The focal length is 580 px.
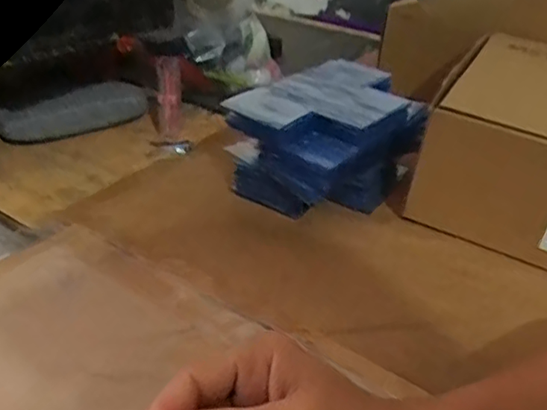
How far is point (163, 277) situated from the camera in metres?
0.422

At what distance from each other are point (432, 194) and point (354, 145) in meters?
0.078

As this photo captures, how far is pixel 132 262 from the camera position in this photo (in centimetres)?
43.6

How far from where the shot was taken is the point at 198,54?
2.330 ft

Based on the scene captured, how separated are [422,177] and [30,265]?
1.039 ft

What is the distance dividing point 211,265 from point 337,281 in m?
0.095

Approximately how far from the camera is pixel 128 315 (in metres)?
0.382

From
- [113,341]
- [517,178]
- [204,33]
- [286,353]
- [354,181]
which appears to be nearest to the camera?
[286,353]

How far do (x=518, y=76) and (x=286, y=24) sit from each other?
513mm

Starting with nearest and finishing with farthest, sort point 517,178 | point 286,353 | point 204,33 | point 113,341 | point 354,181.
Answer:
point 286,353
point 113,341
point 517,178
point 354,181
point 204,33

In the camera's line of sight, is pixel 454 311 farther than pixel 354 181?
No

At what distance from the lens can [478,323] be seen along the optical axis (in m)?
0.408

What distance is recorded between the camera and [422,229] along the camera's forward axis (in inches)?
19.66

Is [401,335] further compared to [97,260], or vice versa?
[97,260]

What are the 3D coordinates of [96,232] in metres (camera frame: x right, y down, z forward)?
(-0.142, 0.022, 0.465)

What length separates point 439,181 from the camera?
48.2 cm

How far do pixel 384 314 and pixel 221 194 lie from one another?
0.649 ft

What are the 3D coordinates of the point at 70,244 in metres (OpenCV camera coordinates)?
(-0.157, 0.030, 0.448)

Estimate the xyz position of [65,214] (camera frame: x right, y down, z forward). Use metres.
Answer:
(-0.181, 0.008, 0.502)

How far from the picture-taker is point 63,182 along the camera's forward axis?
21.40 inches

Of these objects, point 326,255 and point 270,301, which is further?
point 326,255

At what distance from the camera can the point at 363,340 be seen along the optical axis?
38.2 centimetres

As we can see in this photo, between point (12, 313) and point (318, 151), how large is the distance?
0.259m
